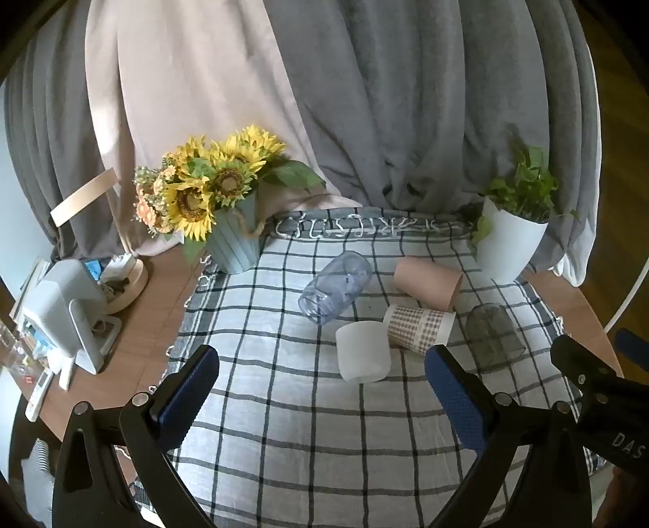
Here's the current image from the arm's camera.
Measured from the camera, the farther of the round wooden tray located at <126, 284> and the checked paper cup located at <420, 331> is the round wooden tray.
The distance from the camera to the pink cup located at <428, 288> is 14.0 inches.
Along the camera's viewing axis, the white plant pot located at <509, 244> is 13.7 inches out.
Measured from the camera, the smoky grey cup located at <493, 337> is 12.6 inches away.
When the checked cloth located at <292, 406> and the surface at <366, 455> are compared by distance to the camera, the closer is the surface at <366, 455>.
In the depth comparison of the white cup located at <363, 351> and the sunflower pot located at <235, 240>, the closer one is the white cup.
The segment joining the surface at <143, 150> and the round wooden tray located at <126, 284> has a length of 12.1 inches.
